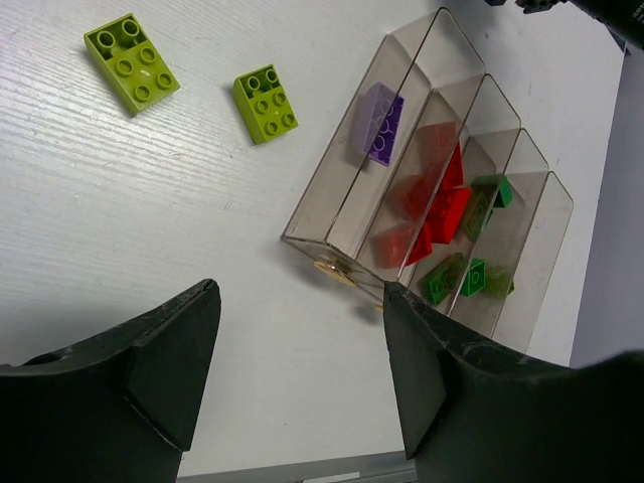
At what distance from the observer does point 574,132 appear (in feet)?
1.965

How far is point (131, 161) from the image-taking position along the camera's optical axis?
0.253 m

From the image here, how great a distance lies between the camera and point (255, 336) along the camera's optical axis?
31.5 cm

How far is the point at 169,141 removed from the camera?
0.870 feet

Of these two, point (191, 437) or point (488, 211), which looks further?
point (488, 211)

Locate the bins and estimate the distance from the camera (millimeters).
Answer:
(332,196), 303 millimeters

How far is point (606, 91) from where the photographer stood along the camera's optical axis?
0.656m

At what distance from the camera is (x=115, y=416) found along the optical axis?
73 mm

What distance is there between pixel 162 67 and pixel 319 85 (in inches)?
5.29

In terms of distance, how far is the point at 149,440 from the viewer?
88 millimetres

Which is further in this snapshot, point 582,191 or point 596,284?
point 596,284

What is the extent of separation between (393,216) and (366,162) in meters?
0.056

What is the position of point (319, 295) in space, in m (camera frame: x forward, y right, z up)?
(0.348, 0.004, -0.044)

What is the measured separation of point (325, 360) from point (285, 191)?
0.513 ft

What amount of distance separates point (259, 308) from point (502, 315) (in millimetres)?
326

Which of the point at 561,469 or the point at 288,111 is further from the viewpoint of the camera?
the point at 288,111

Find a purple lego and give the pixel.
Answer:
(382,123)

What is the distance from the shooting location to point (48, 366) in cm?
6.9

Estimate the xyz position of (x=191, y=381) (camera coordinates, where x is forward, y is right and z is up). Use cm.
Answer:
(11.7, -3.7, -4.1)
